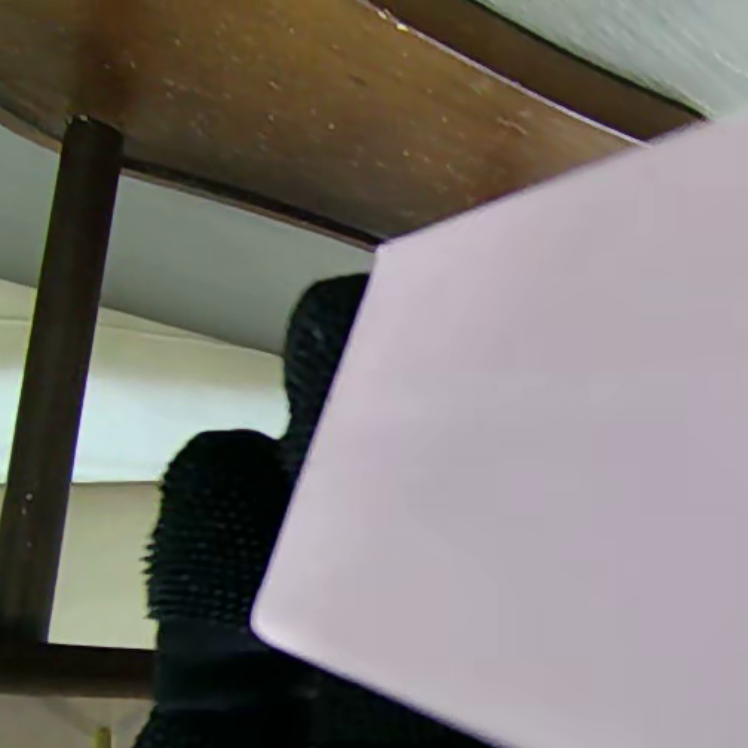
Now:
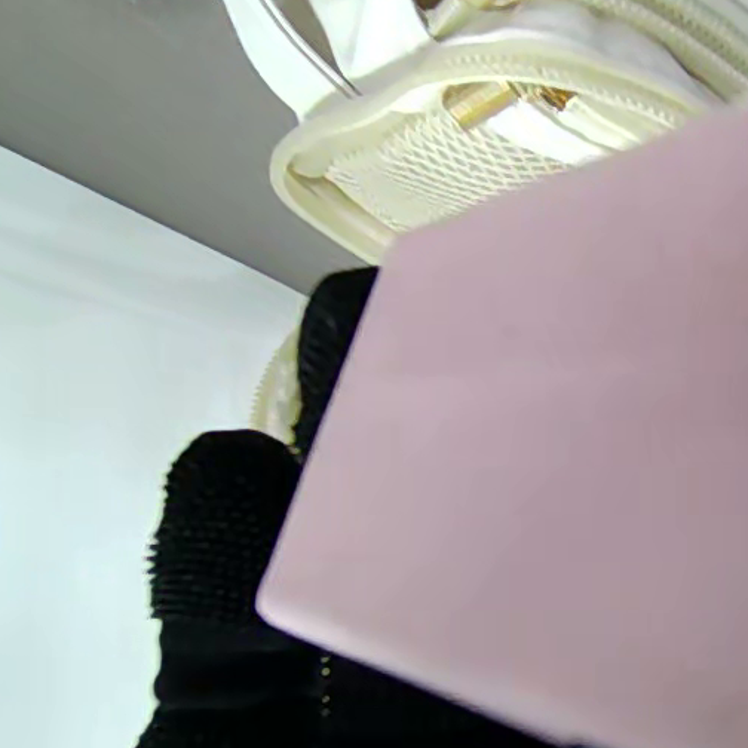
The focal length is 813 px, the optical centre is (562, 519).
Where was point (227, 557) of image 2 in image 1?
on the gripper
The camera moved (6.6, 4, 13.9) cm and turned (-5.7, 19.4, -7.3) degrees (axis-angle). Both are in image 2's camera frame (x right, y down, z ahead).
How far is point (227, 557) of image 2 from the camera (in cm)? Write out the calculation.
In image 1: it moves with the camera, so can't triangulate
Depth ≈ 9.3 cm
